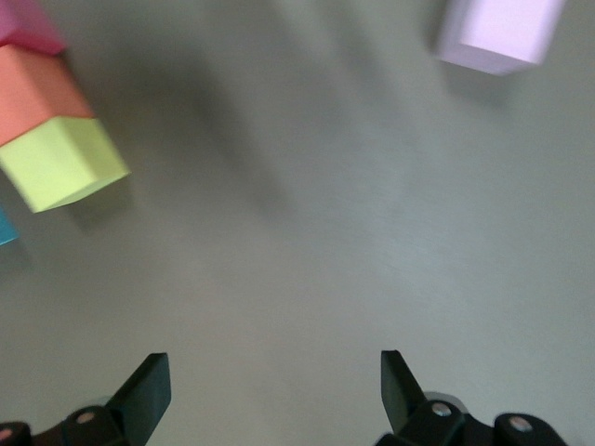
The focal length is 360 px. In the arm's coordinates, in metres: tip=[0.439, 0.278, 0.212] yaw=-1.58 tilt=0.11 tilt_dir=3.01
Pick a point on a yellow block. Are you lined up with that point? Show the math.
Yellow block: pixel (65, 158)
Going straight down, the gripper lands at: (289, 234)
Gap right in the image ≈ -0.185 m
Gap up in the image ≈ 0.083 m
Image right, in the arm's axes = (cos(yaw), sin(yaw)) = (cos(-1.58), sin(-1.58)) = (-0.009, -1.000)
Image up, in the arm's axes = (-sin(yaw), cos(yaw)) = (1.000, -0.009)
Move = gap right · image right + gap up · image up = -0.185 · (-0.009, -1.000) + 0.083 · (1.000, -0.009) = (0.085, 0.184) m
Goal = tip + move = (0.439, 0.278) + (0.085, 0.184) = (0.524, 0.462) m
Length of the move = √(0.085² + 0.184²) = 0.203 m
Lined up (within 0.02 m)? 0.203 ≥ 0.02, so no
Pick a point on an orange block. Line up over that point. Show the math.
Orange block: pixel (40, 90)
Going straight down, the gripper lands at: (289, 234)
Gap right in the image ≈ -0.200 m
Gap up in the image ≈ 0.138 m
Image right, in the arm's axes = (cos(yaw), sin(yaw)) = (cos(-1.58), sin(-1.58)) = (-0.009, -1.000)
Image up, in the arm's axes = (-sin(yaw), cos(yaw)) = (1.000, -0.009)
Move = gap right · image right + gap up · image up = -0.200 · (-0.009, -1.000) + 0.138 · (1.000, -0.009) = (0.140, 0.199) m
Goal = tip + move = (0.439, 0.278) + (0.140, 0.199) = (0.579, 0.477) m
Length of the move = √(0.140² + 0.199²) = 0.243 m
Already lined up (within 0.02 m)? 0.243 ≥ 0.02, so no
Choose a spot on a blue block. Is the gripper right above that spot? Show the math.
Blue block: pixel (9, 232)
Going straight down, the gripper lands at: (289, 234)
Gap right in the image ≈ -0.289 m
Gap up in the image ≈ 0.006 m
Image right, in the arm's axes = (cos(yaw), sin(yaw)) = (cos(-1.58), sin(-1.58)) = (-0.009, -1.000)
Image up, in the arm's axes = (-sin(yaw), cos(yaw)) = (1.000, -0.009)
Move = gap right · image right + gap up · image up = -0.289 · (-0.009, -1.000) + 0.006 · (1.000, -0.009) = (0.009, 0.289) m
Goal = tip + move = (0.439, 0.278) + (0.009, 0.289) = (0.448, 0.567) m
Length of the move = √(0.009² + 0.289²) = 0.289 m
Lined up (within 0.02 m)? 0.289 ≥ 0.02, so no
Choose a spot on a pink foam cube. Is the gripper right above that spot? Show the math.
Pink foam cube: pixel (500, 37)
Going straight down, the gripper lands at: (289, 234)
Gap right in the image ≈ 0.168 m
Gap up in the image ≈ 0.173 m
Image right, in the arm's axes = (cos(yaw), sin(yaw)) = (cos(-1.58), sin(-1.58)) = (-0.009, -1.000)
Image up, in the arm's axes = (-sin(yaw), cos(yaw)) = (1.000, -0.009)
Move = gap right · image right + gap up · image up = 0.168 · (-0.009, -1.000) + 0.173 · (1.000, -0.009) = (0.171, -0.170) m
Goal = tip + move = (0.439, 0.278) + (0.171, -0.170) = (0.610, 0.108) m
Length of the move = √(0.171² + (-0.170)²) = 0.241 m
Lined up (within 0.02 m)? 0.241 ≥ 0.02, so no
